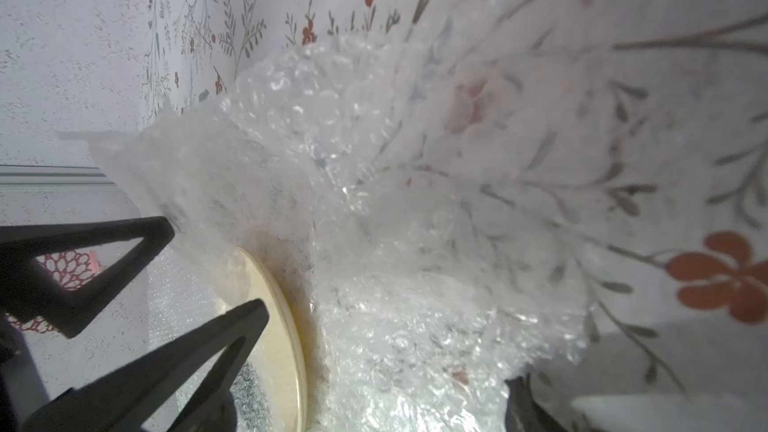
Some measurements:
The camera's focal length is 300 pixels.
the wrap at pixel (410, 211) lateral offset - right: 0.6 inches
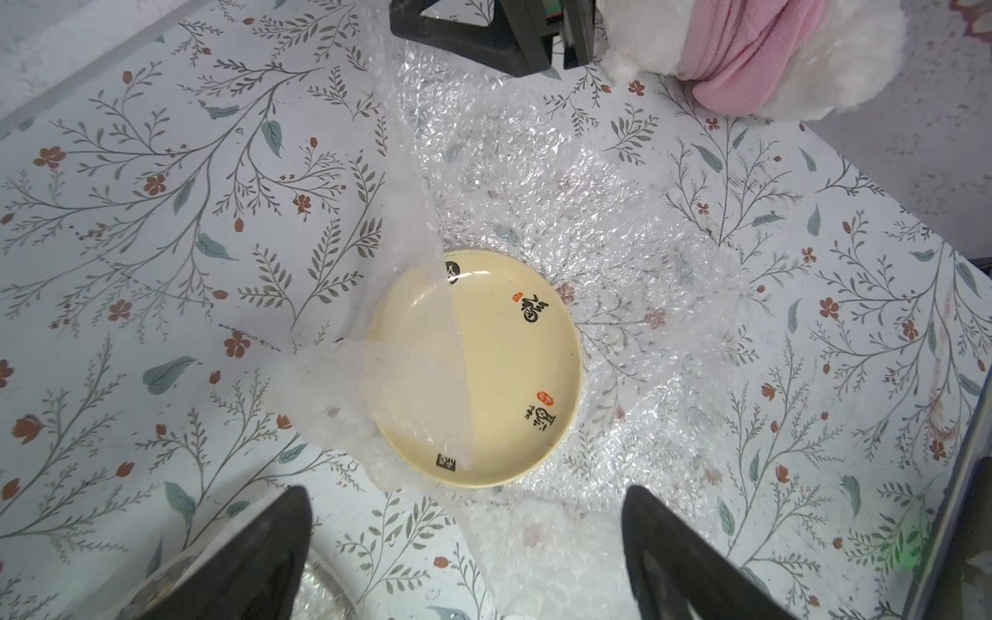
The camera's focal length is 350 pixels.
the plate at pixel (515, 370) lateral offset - right: 1.2 inches
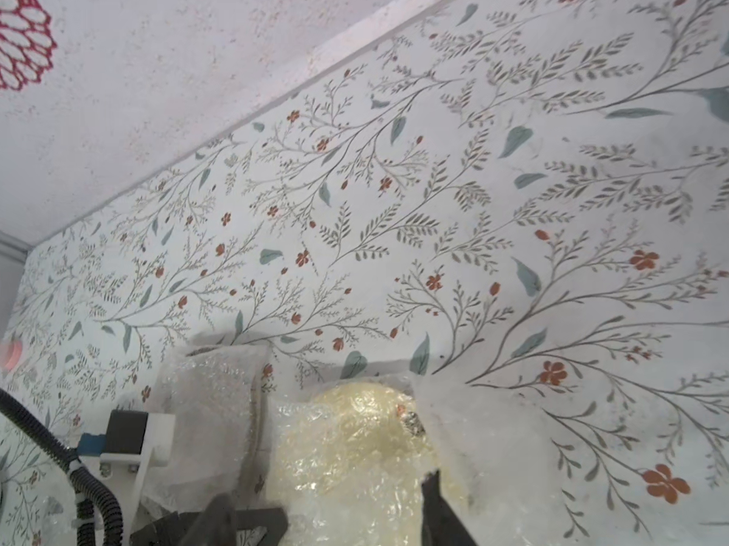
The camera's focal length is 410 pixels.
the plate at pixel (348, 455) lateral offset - right: 0.5 inches
